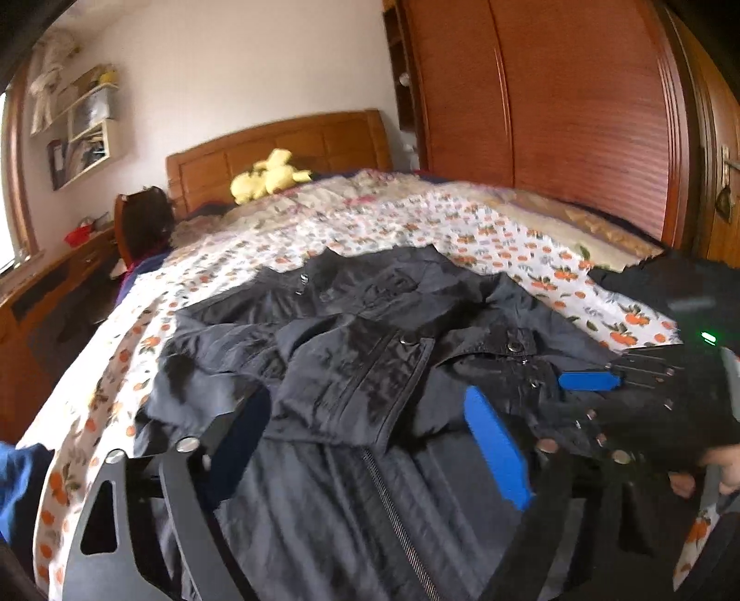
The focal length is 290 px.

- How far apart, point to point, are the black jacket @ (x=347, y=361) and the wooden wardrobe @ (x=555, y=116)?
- Estimated: 1.013 m.
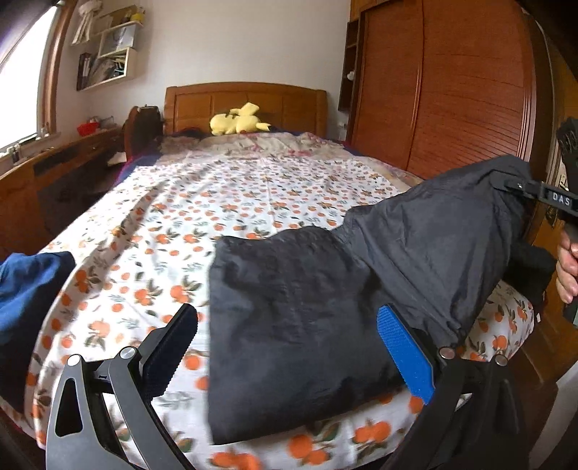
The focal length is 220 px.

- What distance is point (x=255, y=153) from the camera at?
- Approximately 1.212 m.
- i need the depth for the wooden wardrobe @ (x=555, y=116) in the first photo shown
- Estimated at 0.620 m.
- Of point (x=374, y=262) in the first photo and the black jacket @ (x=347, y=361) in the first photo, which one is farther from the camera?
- That would be point (x=374, y=262) in the first photo.
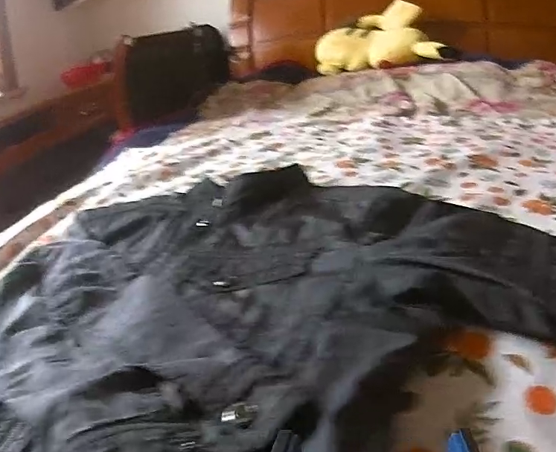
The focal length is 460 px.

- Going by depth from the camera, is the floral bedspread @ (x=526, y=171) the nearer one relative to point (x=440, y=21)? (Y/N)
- Y
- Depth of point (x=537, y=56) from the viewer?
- Maybe 1.446 m.
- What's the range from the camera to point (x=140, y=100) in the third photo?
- It's 1.401 m away.
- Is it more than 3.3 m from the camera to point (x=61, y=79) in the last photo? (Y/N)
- N
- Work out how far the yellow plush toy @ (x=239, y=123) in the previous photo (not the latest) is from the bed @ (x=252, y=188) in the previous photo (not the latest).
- About 1.112 m apart.
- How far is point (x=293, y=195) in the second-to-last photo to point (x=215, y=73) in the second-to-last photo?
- roughly 1.678 m
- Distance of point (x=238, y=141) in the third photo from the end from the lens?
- Depth: 1.418 m.
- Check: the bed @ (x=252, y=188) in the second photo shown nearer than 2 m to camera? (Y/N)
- Y
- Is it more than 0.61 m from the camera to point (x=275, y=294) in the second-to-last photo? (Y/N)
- N
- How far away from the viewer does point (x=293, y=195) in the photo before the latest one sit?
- The camera is 0.684 m from point (x=293, y=195) in the photo before the latest one.
